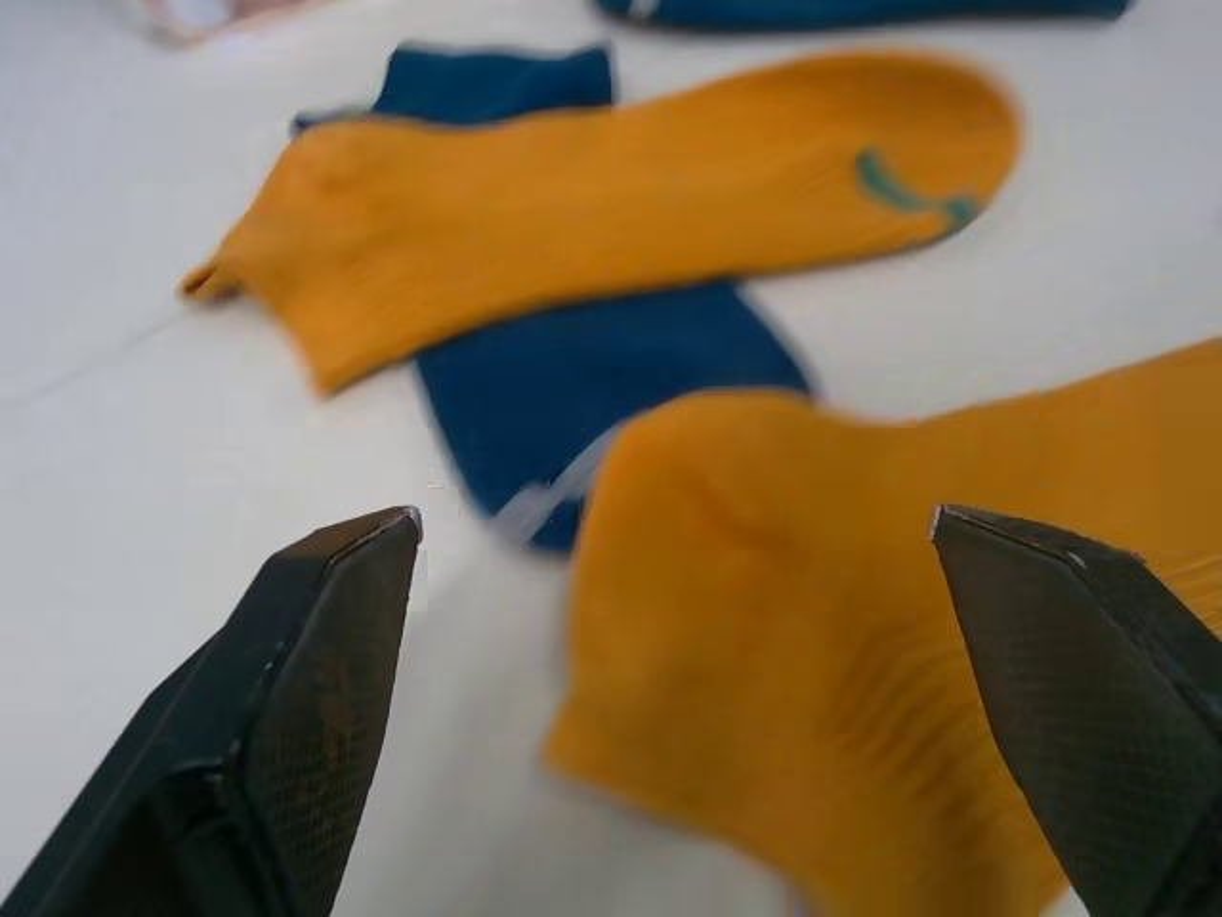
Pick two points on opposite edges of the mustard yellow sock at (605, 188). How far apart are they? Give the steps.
True span ~ 22.7 cm
Edge pixels: (186, 292), (998, 92)
Apparent span = sqrt((998 - 186)**2 + (292 - 92)**2) = 836 px
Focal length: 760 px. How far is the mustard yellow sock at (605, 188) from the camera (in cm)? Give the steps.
Depth = focal length * true span / apparent span = 760 * 22.7 / 836 = 20.6 cm
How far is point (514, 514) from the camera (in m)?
0.155
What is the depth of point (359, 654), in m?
0.078
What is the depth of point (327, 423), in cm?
18.3
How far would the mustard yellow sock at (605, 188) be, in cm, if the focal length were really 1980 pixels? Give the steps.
Depth = focal length * true span / apparent span = 1980 * 22.7 / 836 = 53.8 cm
